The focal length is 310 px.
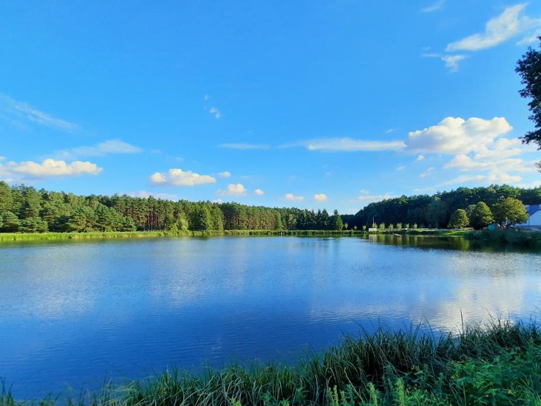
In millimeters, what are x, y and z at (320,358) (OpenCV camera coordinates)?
(907, 2776, 5397)

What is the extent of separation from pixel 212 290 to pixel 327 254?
17396 millimetres

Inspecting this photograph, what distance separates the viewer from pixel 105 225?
237 feet

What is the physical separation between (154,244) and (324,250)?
81.4 feet

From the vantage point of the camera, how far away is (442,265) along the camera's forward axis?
1903cm

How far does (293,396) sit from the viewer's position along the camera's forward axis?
13.6ft

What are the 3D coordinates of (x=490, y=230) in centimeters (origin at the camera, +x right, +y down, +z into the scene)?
(3211, 416, 4334)

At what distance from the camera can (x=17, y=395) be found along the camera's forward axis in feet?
18.4

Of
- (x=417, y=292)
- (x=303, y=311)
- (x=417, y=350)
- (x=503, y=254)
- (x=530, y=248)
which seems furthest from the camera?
(x=530, y=248)

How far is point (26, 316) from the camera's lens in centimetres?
1024

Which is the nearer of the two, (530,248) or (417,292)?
(417,292)

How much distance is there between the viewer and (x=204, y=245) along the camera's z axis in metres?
43.7

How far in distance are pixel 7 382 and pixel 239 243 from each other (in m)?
41.3

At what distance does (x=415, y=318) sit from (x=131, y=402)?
7.56 metres

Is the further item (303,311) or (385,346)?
(303,311)

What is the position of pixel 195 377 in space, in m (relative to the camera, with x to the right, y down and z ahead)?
(-1.12, 2.65, 4.73)

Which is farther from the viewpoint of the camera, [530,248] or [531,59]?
[530,248]

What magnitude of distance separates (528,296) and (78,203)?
285 ft

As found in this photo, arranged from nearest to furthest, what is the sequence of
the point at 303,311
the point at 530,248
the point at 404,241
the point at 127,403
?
the point at 127,403
the point at 303,311
the point at 530,248
the point at 404,241

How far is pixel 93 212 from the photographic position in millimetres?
71124

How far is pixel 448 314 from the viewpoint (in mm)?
8933

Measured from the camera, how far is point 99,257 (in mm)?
26523

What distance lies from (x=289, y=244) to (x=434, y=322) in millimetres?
36637
